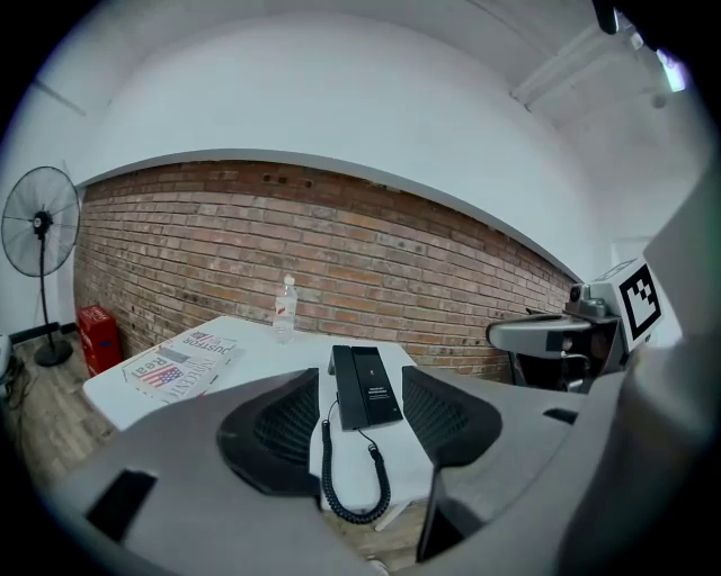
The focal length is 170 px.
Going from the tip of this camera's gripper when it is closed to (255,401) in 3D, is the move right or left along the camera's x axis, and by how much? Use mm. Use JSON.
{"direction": "left", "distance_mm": 49}

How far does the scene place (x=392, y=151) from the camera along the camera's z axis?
21.63 inches

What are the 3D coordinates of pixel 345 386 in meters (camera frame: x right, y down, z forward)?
(-0.032, 0.199, 0.309)

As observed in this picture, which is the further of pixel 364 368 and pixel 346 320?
pixel 346 320

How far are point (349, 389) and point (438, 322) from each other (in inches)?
25.00

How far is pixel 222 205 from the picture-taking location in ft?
1.96

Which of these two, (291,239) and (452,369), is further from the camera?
(452,369)

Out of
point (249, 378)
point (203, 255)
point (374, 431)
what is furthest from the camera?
point (203, 255)

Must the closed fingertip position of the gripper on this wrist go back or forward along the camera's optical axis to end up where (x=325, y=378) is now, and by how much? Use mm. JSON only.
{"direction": "forward", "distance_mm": 298}

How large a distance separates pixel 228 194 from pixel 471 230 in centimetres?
120.3

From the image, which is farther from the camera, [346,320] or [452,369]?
[452,369]

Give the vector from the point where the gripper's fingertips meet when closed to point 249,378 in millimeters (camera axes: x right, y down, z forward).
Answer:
(-269, 161, 216)

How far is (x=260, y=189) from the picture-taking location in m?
0.62

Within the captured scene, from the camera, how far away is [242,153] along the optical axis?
497 millimetres

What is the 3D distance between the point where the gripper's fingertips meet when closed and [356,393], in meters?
0.25

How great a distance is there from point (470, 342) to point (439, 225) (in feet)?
2.17

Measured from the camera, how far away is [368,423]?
0.836 ft

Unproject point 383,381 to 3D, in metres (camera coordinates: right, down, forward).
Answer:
(0.048, 0.209, 0.343)

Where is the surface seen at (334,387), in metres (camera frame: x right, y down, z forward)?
(-0.067, 0.247, 0.378)

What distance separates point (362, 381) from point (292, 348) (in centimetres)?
30.9

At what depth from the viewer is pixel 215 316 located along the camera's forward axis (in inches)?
24.68

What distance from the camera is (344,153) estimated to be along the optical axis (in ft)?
1.72

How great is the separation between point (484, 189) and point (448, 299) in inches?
22.00

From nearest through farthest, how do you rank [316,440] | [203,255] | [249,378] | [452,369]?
[316,440] < [249,378] < [203,255] < [452,369]

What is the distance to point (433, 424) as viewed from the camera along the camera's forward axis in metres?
0.06

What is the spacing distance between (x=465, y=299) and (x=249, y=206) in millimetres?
1127

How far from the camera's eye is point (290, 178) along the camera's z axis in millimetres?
635
